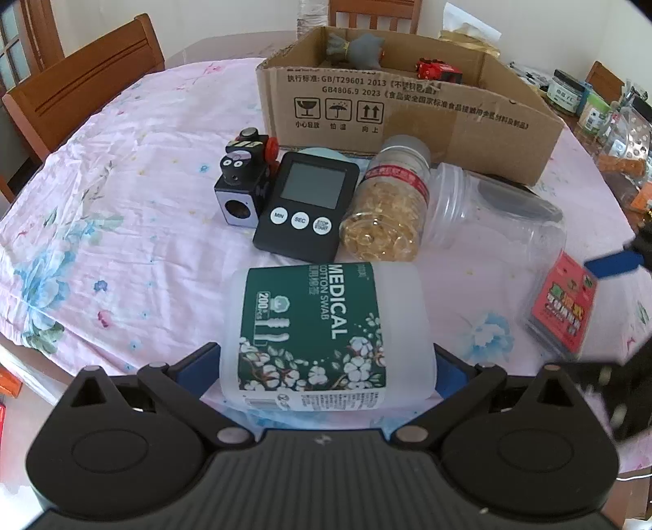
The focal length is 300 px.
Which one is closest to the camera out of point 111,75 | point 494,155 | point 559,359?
point 559,359

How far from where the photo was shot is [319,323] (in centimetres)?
11.3

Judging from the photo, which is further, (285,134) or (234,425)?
(285,134)

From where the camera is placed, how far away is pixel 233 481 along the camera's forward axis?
4.4 centimetres

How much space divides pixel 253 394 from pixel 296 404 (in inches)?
0.65

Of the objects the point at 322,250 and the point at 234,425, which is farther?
the point at 322,250

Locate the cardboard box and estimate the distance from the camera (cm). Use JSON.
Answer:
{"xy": [408, 118], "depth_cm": 19.9}

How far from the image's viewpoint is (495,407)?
8.1 centimetres

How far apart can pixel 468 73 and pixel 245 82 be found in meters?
0.316

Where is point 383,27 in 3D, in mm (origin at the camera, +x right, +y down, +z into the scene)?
(249, -1013, 925)

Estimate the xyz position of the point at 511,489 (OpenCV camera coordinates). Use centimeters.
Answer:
(3.5, 4.0, 3.7)

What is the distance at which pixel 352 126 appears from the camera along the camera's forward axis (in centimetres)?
21.4

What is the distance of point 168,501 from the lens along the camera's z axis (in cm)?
3.6

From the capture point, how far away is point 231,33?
101.6 cm

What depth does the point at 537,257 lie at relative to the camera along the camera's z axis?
184 mm

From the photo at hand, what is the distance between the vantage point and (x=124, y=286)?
0.168 m

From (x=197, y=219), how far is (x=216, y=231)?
21 millimetres

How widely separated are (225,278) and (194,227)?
0.168 feet
